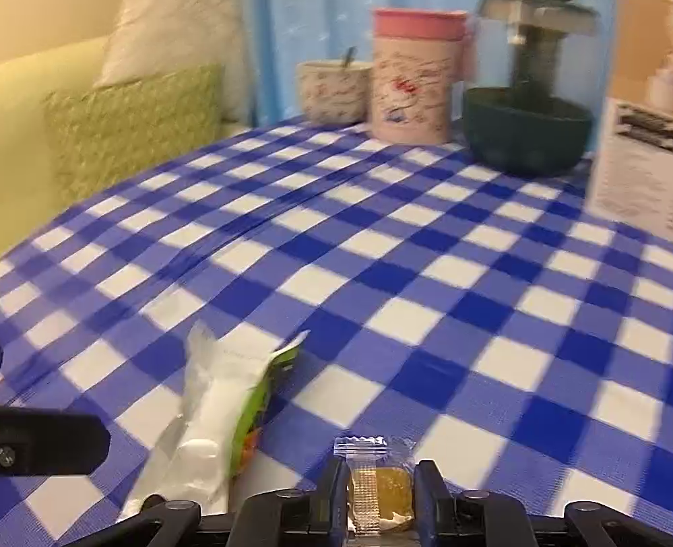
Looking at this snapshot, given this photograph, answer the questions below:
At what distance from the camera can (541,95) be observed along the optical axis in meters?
0.400

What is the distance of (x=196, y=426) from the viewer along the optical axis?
16.0cm

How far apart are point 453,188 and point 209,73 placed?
2.903ft

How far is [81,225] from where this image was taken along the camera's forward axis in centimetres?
35.7

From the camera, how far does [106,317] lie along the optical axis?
0.833ft

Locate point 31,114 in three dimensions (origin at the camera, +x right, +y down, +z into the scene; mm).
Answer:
(-722, -402, 1000)

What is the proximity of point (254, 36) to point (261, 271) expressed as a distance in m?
1.076

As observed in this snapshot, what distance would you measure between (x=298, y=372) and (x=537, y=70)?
13.60 inches

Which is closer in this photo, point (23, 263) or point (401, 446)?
point (401, 446)

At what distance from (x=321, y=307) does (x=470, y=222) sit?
13.6cm

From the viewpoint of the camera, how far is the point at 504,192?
37.7 cm

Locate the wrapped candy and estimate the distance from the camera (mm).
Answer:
(381, 485), 130 mm

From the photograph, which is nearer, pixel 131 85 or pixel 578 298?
pixel 578 298

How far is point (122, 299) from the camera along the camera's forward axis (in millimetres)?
268

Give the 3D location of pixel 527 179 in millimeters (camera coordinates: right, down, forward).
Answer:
(160, -84, 405)

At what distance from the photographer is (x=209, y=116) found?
109.6 centimetres

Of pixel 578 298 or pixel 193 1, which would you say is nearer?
pixel 578 298

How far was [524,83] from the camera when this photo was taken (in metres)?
0.405
